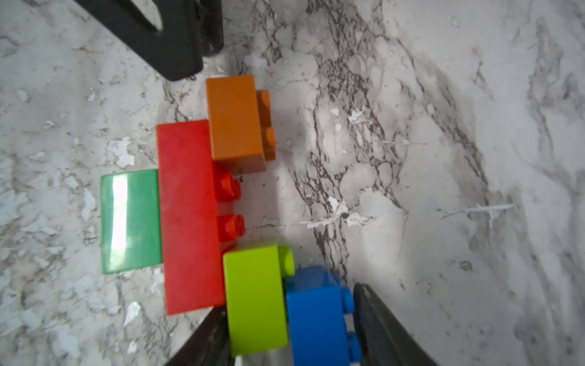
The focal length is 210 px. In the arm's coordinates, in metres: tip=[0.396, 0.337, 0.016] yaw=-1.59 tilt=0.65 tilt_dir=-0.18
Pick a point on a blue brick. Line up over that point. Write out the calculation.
Blue brick: at (320, 300)
Where the gripper would land: (295, 298)
Offset right in the picture ≈ 0.006 m
Offset up in the picture ≈ 0.007 m
Picture right, in the arm's axes = (cos(yaw), sin(yaw)) = (cos(-1.59), sin(-1.59)) = (-0.019, -1.000)
Picture up, in the arm's axes = (-sin(yaw), cos(yaw)) = (1.000, -0.019)
Move = offset right · picture right + offset up · picture up = 0.006 · (-0.019, -1.000) + 0.007 · (1.000, -0.019) = (0.007, -0.006) m
Target = tip + move = (0.396, 0.337) + (0.007, -0.006) = (0.403, 0.331) m
Length of the move = √(0.007² + (-0.006)²) = 0.009 m
Lined up to begin with (within 0.02 m)? 0.009 < 0.02, so yes
